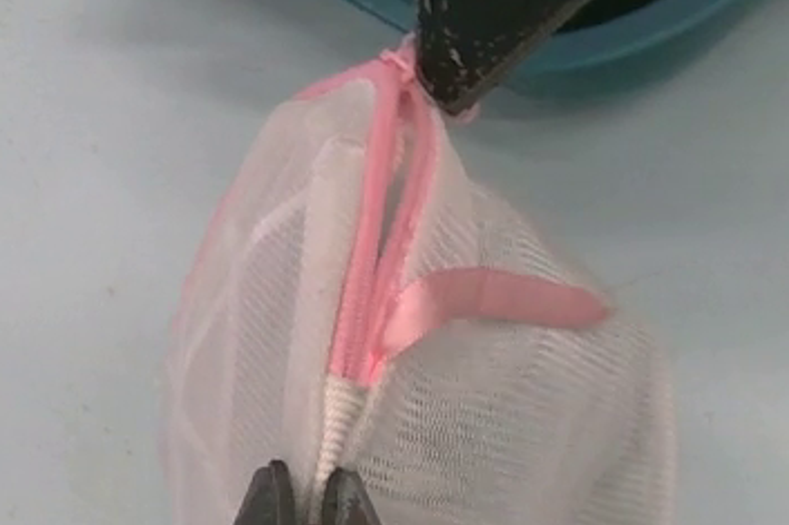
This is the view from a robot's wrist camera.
fingers to the bag at x=416, y=347 forward along the approach axis:
4 centimeters.
the bag at x=416, y=347 horizontal side vs hand:
Right.
